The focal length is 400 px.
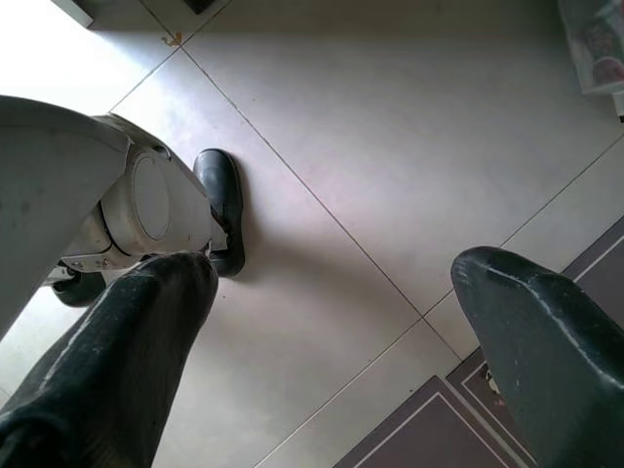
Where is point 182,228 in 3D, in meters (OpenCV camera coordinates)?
(-0.101, -0.001, 0.310)

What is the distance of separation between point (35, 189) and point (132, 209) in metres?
0.075

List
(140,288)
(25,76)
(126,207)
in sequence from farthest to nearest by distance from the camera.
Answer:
(25,76) > (126,207) > (140,288)

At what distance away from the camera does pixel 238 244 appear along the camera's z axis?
0.603 metres

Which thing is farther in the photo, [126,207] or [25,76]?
[25,76]

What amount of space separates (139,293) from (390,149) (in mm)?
580

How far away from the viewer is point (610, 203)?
639 mm

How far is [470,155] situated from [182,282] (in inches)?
24.28

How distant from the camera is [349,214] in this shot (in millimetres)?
622

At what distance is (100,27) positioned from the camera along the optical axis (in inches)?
22.39

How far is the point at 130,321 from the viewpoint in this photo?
0.064 metres

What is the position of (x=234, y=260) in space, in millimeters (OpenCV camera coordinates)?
(-117, 48, 598)

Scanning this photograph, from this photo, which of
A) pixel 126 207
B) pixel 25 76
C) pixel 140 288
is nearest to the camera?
pixel 140 288

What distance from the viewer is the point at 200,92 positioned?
590mm

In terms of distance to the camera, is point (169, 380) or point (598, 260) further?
point (598, 260)

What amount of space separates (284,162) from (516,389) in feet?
1.826

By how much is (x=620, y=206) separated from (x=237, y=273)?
629 mm

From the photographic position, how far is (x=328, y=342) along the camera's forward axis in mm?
638

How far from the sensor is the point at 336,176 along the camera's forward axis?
615mm

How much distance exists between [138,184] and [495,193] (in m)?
0.559

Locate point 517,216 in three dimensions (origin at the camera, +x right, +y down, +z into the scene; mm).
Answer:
(332, -20, 635)

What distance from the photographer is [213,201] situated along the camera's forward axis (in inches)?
22.94
